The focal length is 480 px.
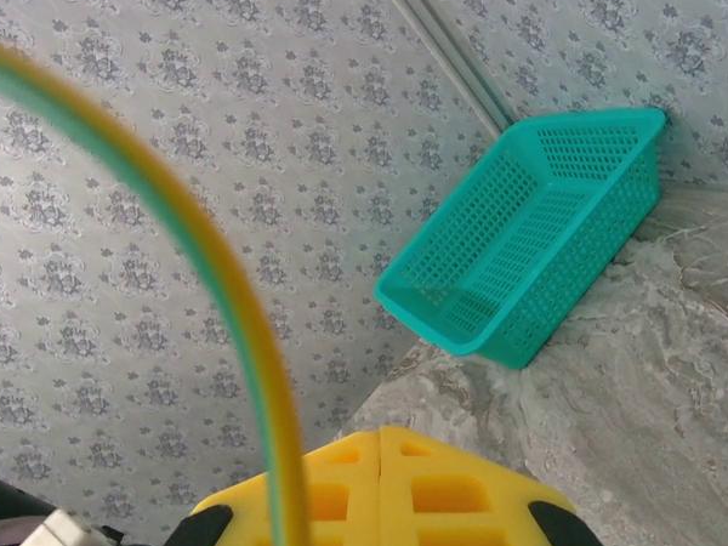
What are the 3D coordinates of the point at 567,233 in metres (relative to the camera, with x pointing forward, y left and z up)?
(0.479, -0.208, 0.040)

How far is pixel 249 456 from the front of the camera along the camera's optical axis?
2.439 ft

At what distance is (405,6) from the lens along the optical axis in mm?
646

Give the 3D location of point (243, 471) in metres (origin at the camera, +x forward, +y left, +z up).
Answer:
(0.747, 0.190, -0.312)

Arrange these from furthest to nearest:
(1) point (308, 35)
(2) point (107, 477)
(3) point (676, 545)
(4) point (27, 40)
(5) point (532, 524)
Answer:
1. (2) point (107, 477)
2. (1) point (308, 35)
3. (4) point (27, 40)
4. (3) point (676, 545)
5. (5) point (532, 524)

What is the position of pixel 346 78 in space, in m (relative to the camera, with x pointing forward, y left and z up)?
(0.654, 0.024, 0.269)

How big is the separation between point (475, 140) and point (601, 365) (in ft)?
1.35

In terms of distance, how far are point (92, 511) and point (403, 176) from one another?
661 millimetres

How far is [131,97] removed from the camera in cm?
57.1

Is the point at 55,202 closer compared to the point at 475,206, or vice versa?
the point at 55,202

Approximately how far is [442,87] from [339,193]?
0.22m

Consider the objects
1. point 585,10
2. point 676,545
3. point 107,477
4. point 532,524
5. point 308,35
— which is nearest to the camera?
point 532,524

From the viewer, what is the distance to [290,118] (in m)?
0.64

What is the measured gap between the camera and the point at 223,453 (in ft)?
2.38

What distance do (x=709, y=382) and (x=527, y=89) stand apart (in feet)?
1.45

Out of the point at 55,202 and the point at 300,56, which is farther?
the point at 300,56

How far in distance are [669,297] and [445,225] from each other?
1.021ft

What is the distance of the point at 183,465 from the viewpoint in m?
0.71

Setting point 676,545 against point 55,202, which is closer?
point 676,545

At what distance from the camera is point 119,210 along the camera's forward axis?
596mm

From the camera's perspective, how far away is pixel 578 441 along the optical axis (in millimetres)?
445

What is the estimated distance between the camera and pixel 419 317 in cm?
59.5

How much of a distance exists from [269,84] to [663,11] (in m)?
0.44
